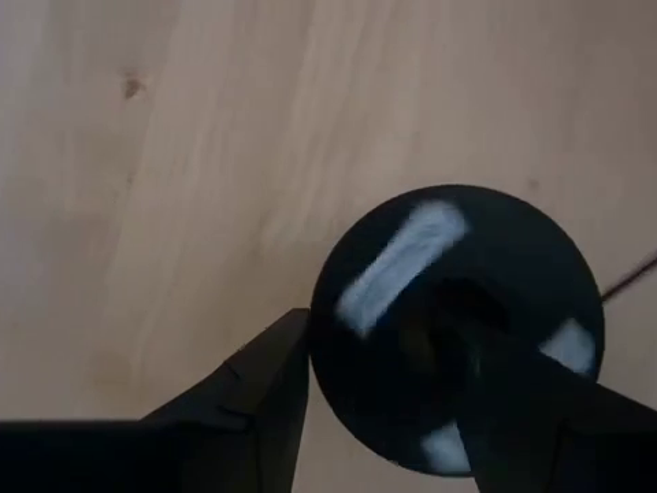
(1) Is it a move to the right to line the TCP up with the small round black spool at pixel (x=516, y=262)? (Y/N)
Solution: Y
